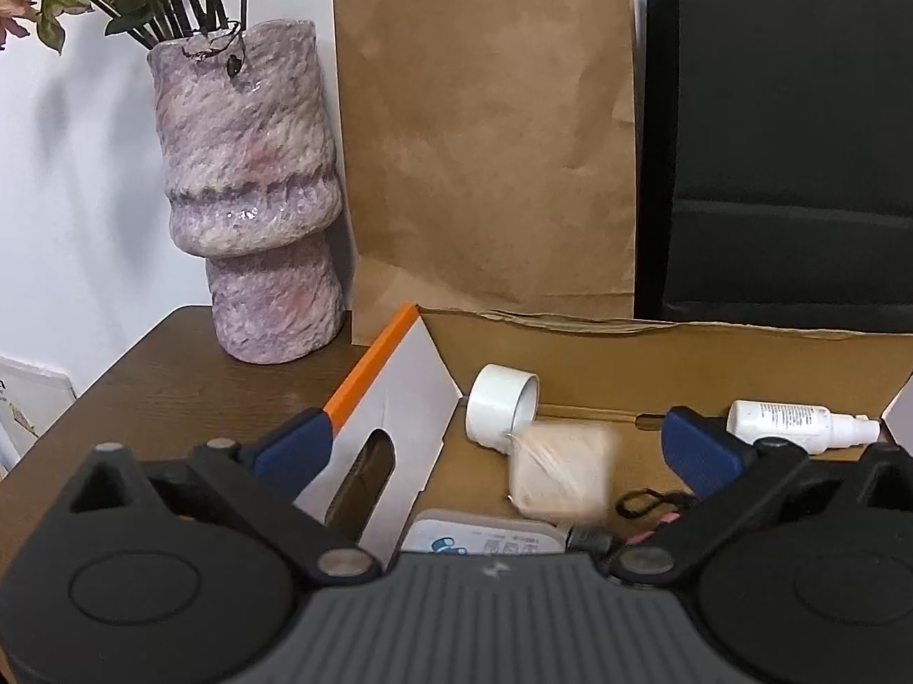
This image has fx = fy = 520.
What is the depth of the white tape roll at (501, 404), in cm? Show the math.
Actual span ≈ 4.4 cm
Edge pixels: (487, 448), (514, 369)
Span in pixels = √((514 - 487)² + (448 - 369)²) = 83 px
Depth = focal length × actual span / span in pixels = 520 × 4.4 / 83 = 27.6 cm
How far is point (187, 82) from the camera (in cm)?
25.8
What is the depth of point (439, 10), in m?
0.30
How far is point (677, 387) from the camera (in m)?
0.28
